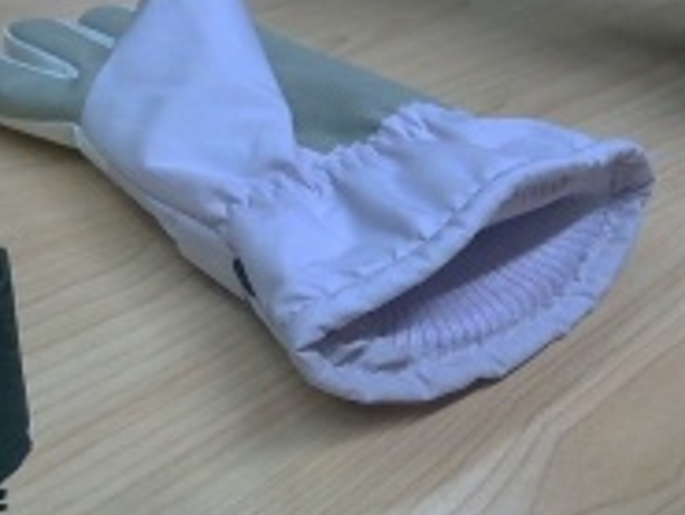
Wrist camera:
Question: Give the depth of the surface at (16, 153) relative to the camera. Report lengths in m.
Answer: 0.275 m

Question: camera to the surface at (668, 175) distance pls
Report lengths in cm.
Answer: 26.8 cm

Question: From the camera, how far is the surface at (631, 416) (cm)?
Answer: 17.9 cm

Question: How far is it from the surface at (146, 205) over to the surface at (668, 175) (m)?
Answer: 0.171 m

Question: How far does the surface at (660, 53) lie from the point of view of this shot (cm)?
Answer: 36.1 cm

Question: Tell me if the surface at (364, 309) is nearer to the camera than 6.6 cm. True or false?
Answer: false

